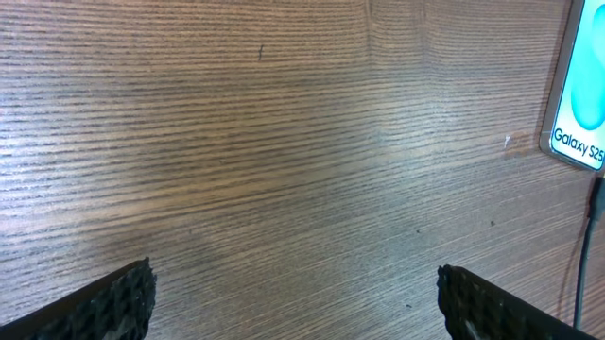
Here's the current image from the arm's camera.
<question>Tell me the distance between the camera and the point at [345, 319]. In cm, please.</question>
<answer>16.1 cm</answer>
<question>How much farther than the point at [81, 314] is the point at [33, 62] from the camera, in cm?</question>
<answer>3.9 cm</answer>
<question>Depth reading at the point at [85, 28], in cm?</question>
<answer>10.9 cm</answer>
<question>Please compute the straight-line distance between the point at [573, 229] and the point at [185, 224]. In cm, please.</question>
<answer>28.8 cm</answer>
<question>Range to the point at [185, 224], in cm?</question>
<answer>12.6 cm</answer>
